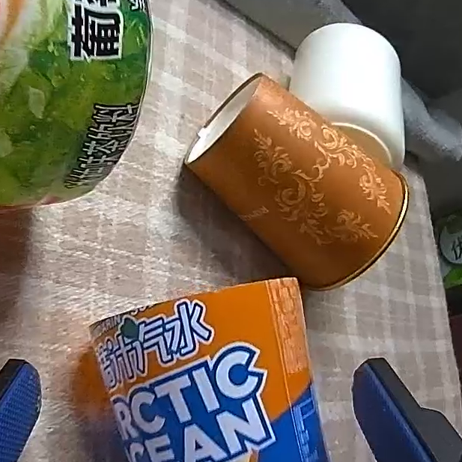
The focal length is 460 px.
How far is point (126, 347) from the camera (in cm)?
11.3
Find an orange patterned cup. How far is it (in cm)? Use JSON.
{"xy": [309, 192], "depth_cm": 17.9}
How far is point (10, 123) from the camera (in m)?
0.082
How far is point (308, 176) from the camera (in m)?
0.177
